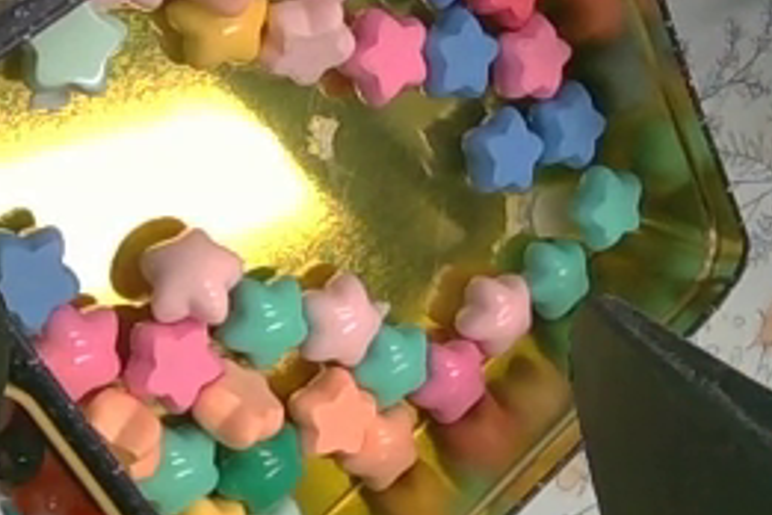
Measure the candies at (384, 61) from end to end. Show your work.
Real span ~ 2.2 cm
Endpoints: (384, 10), (384, 102)
Span in the image = 102 - 10 = 92 px
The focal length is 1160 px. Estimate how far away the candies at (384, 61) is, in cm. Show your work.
Depth = focal length * real span / span in the image = 1160 * 2.2 / 92 = 27.7 cm
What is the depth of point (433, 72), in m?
0.29
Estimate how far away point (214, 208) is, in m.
0.28
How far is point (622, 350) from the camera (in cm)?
12.8
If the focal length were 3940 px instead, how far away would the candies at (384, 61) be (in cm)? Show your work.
Depth = focal length * real span / span in the image = 3940 * 2.2 / 92 = 94.2 cm
